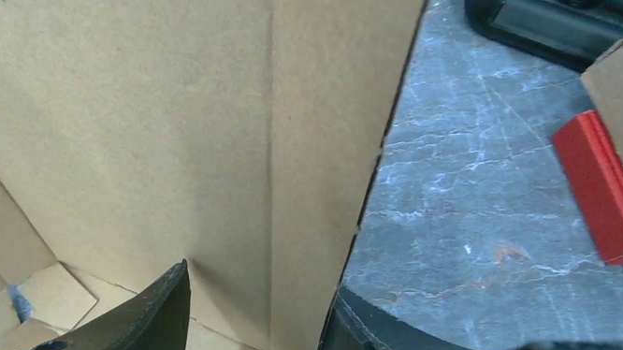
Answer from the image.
In the direction the fingers point, how far is the red slab at x=610, y=205 ahead of the jaws in cm? Roughly is fine.
6 centimetres
how far left-right is the red slab at x=610, y=205 relative to the hand
Answer in cm. Roughly is fine.
right: 19 centimetres
